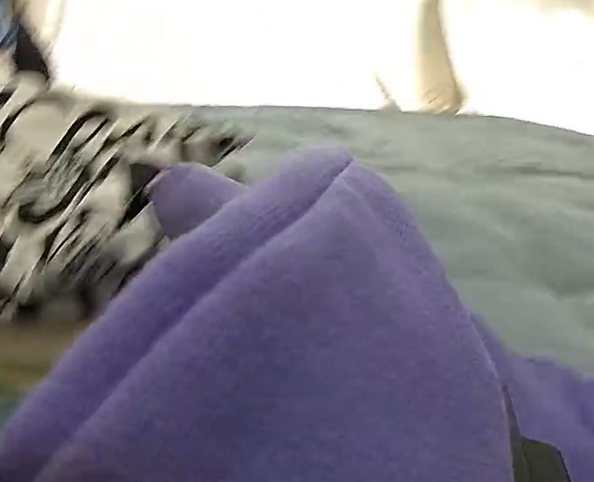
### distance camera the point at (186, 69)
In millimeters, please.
1149 millimeters.

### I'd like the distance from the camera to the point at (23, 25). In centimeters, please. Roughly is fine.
109 centimeters.

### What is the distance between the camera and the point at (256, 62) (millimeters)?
1133 millimeters.

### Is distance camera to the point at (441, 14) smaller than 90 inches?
Yes.

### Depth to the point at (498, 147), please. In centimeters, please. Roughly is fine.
82 centimeters.

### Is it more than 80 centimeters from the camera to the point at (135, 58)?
Yes.

